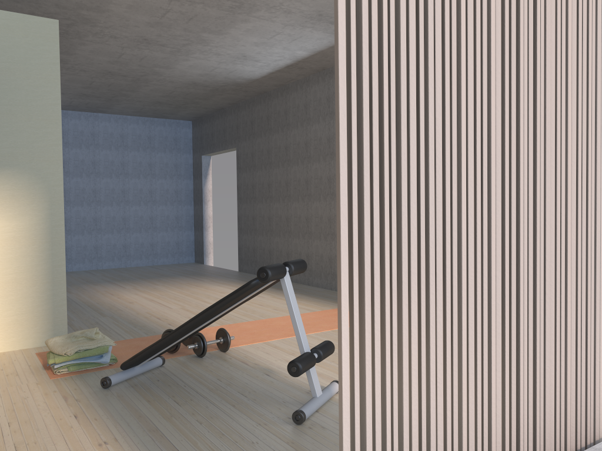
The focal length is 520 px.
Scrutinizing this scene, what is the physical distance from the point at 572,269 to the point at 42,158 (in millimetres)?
3729

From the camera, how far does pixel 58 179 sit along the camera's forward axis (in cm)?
404

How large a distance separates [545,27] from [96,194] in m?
8.82

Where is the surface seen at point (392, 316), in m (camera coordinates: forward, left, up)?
(1.21, -0.21, -0.21)

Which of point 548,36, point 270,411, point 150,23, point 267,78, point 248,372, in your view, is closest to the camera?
point 548,36

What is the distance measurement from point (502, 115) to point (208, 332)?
346cm

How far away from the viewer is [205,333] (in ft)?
14.2

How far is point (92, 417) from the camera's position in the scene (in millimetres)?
2615

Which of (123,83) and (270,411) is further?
(123,83)

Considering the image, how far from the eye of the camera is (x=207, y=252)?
9906 millimetres

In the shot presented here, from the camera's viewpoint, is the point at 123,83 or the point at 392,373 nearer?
the point at 392,373

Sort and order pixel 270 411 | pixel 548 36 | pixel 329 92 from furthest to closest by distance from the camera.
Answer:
pixel 329 92, pixel 270 411, pixel 548 36

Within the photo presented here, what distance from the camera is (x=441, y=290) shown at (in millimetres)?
1288

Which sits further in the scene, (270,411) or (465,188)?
(270,411)

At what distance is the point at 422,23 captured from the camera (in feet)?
4.05

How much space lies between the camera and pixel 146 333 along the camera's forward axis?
4389 millimetres

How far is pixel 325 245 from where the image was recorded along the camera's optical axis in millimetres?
6613

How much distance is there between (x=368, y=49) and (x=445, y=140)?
1.03 ft

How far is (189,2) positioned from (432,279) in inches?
153

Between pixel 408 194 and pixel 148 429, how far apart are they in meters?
1.87

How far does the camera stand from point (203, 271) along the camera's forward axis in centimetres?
881

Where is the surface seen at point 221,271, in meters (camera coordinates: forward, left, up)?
(8.76, 1.33, -0.77)

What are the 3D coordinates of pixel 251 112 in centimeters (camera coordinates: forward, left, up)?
(813, 77, 177)
